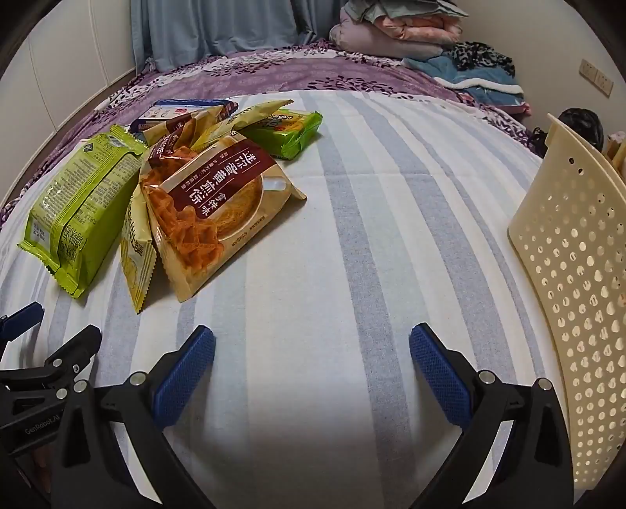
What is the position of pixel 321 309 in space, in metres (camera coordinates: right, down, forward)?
(0.005, 0.026, 0.119)

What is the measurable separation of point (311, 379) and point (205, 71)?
112.4 cm

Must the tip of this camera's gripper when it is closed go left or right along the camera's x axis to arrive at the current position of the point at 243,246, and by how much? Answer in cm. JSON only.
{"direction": "left", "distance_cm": 4.1}

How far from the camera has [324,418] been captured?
8.9 centimetres

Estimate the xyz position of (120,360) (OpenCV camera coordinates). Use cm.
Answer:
(-11.2, 5.9, 9.7)

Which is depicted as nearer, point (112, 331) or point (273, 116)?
point (112, 331)

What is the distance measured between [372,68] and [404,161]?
831 mm

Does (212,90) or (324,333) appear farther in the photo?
(212,90)

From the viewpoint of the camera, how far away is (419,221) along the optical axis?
15.3 cm

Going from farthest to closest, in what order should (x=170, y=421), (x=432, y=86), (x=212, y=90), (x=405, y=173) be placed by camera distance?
(x=432, y=86)
(x=212, y=90)
(x=405, y=173)
(x=170, y=421)

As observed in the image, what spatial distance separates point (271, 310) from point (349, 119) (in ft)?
0.795

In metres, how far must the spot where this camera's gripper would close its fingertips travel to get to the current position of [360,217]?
0.074

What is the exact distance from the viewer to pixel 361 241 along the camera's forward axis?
0.143 metres

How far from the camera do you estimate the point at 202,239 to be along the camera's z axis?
0.405ft

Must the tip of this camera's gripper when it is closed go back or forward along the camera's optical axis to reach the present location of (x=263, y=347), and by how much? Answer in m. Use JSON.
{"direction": "back", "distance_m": 0.022}

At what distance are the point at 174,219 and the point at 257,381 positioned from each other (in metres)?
0.095

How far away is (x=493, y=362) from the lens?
98 millimetres

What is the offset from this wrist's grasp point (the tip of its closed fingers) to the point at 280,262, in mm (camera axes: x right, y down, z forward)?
(-19, -34, 5)

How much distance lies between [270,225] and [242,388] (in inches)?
3.81

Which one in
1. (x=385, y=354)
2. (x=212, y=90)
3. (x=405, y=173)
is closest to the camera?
(x=385, y=354)

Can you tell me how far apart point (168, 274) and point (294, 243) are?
0.249ft

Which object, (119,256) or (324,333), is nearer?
(324,333)

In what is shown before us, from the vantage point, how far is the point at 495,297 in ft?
0.395

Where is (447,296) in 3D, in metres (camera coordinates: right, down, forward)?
(0.078, 0.022, 0.122)

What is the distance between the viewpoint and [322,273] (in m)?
0.130

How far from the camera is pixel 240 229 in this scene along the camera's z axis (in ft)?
0.433

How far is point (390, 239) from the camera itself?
0.473 feet
